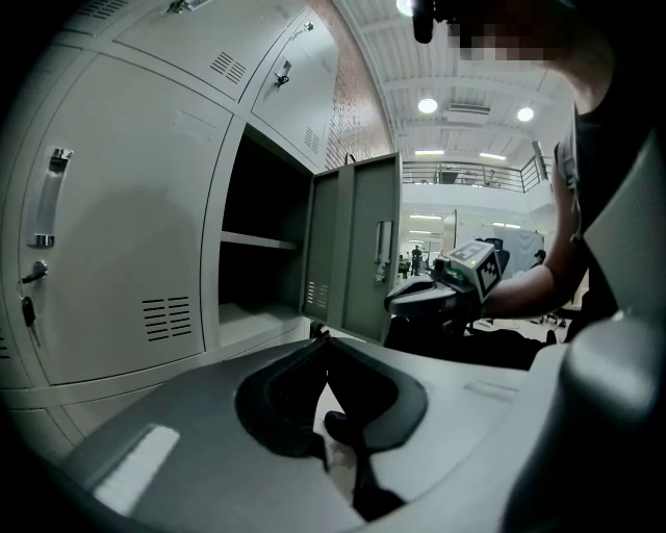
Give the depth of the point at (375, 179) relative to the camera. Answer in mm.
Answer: 344 millimeters.
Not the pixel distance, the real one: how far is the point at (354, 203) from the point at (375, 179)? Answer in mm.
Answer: That's roughly 77 millimeters.
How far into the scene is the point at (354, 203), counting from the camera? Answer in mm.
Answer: 373 millimeters from the camera.
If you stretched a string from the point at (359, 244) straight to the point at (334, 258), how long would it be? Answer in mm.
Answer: Best guess: 77 millimeters.
